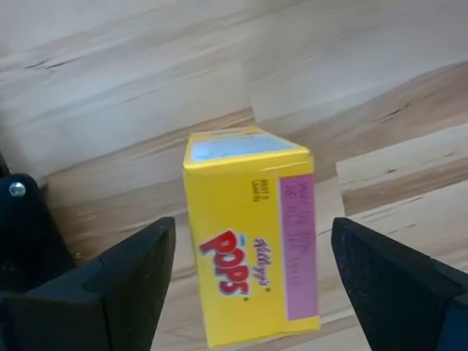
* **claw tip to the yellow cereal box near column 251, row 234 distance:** 0.4cm
